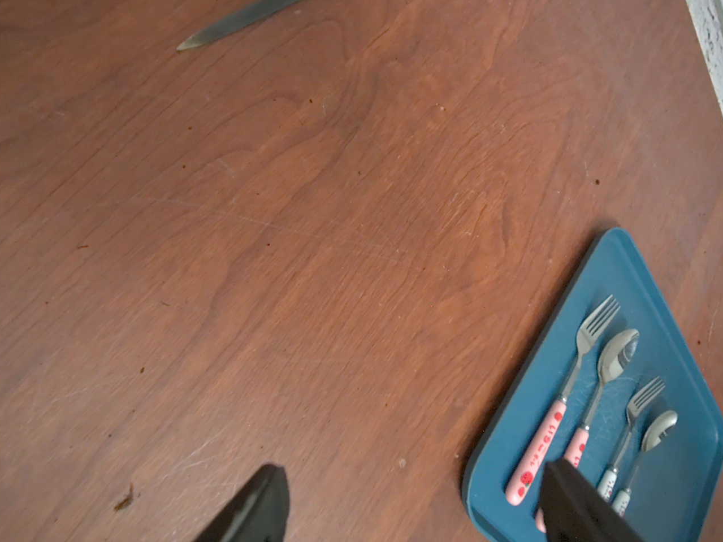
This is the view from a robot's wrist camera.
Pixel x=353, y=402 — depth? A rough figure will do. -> ~24 cm.
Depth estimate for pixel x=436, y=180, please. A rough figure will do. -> ~25 cm.
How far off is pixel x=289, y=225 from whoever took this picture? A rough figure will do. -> ~21 cm.
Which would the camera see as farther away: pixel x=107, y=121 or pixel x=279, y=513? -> Pixel x=107, y=121.
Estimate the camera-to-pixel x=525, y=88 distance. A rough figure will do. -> ~28 cm.
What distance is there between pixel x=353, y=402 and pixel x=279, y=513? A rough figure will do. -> ~15 cm.
